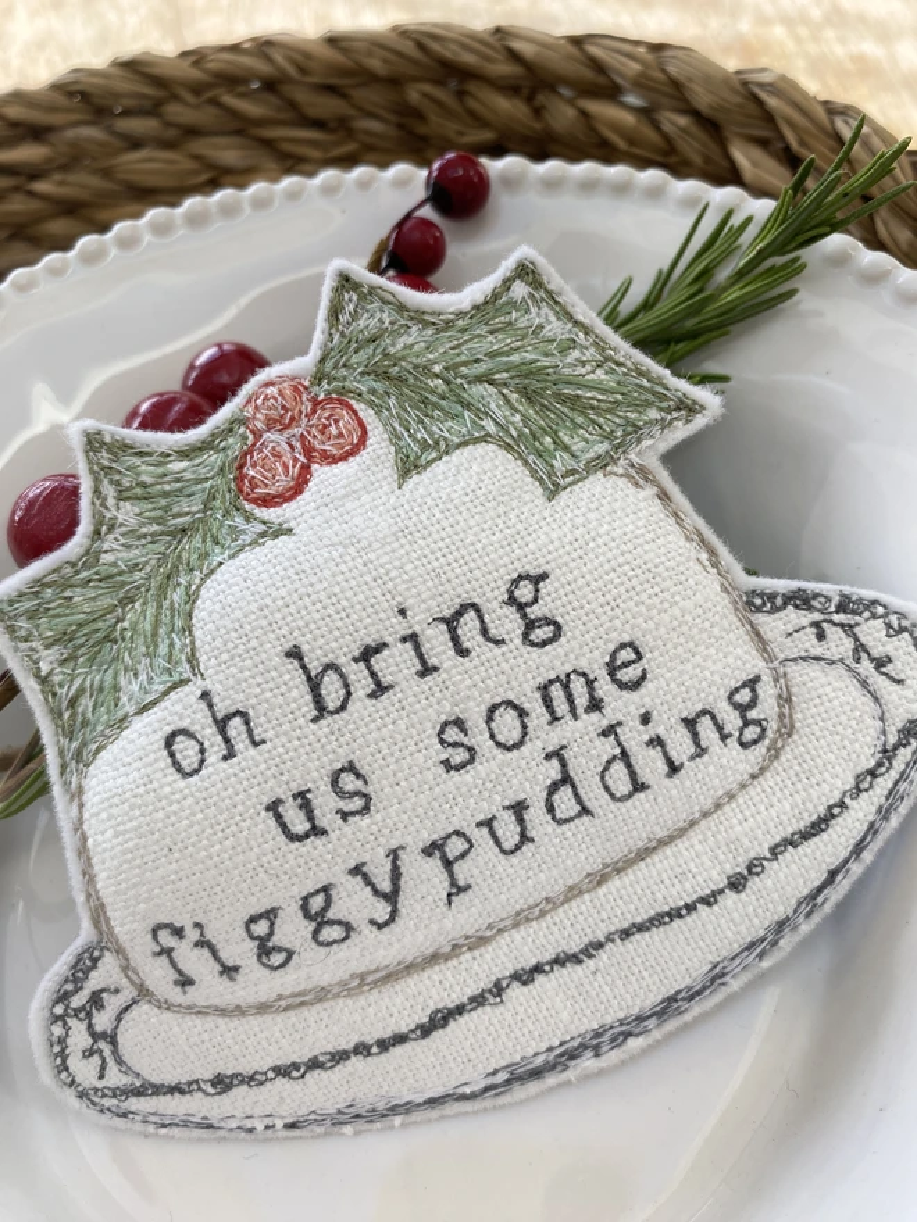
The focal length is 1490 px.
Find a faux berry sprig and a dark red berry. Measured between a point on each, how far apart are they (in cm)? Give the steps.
Faux berry sprig: at (423, 232), depth ≈ 18.2 cm
Dark red berry: at (43, 517), depth ≈ 16.5 cm
Difference in the image plane ≈ 5.5 cm
Depth difference = 18.2 − 16.5 = 1.7 cm
Total distance = √(difference in the image plane² + depth difference²) = √(5.5² + 1.7²) = 5.8 cm
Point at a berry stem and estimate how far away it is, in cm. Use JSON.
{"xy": [385, 242], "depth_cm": 18.3}
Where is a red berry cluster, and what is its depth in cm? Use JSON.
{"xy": [154, 415], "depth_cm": 17.0}
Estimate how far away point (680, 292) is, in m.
0.175
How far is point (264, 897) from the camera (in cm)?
15.1
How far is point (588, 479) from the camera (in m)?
0.155
